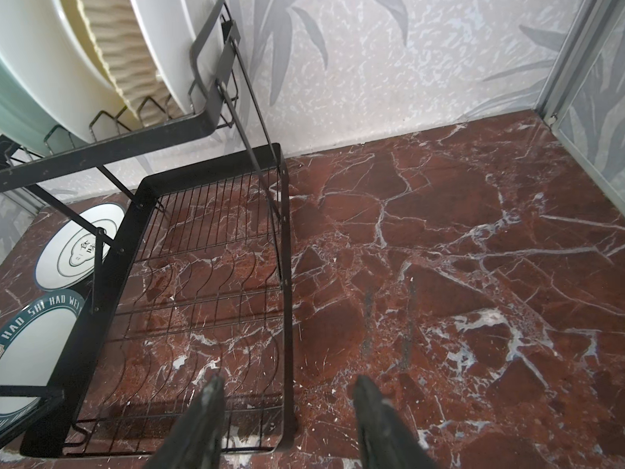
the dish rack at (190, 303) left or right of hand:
left
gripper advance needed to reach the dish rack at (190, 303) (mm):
259
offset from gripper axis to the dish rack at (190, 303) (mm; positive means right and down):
-153, 182
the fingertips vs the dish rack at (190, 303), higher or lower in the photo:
lower
